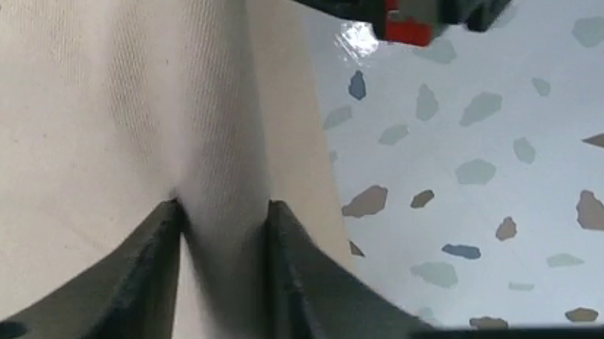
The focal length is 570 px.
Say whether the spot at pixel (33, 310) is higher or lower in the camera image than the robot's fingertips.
lower
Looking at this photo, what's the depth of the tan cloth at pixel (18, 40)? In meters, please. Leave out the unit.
0.182
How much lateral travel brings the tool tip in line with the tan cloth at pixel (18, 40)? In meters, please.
0.068 to the left
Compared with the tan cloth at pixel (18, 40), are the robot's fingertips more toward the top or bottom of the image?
bottom
